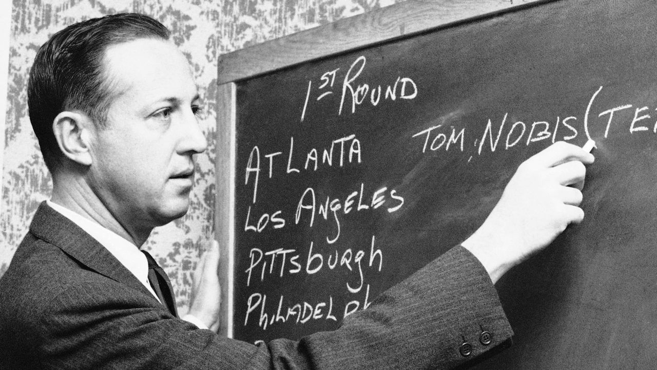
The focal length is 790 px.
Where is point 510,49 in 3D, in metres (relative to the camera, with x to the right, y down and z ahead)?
(0.31, -0.23, 1.33)

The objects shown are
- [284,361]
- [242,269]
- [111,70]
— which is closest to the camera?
[284,361]

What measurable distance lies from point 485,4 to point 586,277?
0.50 metres

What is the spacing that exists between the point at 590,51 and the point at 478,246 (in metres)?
0.36

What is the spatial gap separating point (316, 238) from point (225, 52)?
2.30 feet

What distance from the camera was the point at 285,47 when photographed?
66.1 inches

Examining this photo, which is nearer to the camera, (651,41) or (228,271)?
(651,41)

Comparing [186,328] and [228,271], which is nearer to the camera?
[186,328]

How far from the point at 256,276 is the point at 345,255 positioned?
26cm

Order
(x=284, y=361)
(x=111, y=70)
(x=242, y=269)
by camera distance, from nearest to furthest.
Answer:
(x=284, y=361)
(x=111, y=70)
(x=242, y=269)

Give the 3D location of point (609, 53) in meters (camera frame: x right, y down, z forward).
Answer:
(0.43, -0.20, 1.21)

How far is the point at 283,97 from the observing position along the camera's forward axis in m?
1.68

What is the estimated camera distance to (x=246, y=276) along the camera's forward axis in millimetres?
1703

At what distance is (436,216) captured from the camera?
1.39 m

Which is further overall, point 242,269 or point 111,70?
point 242,269

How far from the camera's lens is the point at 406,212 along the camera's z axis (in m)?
1.43

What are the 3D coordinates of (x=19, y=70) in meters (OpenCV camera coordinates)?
(-0.78, -0.29, 1.97)

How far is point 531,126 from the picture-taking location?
4.22 ft

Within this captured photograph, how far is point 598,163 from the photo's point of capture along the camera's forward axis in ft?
3.96

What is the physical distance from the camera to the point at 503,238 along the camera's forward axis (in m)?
1.16

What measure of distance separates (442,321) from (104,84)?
2.29 feet

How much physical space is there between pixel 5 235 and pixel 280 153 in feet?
2.48

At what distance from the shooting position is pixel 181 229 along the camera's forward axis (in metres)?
2.00
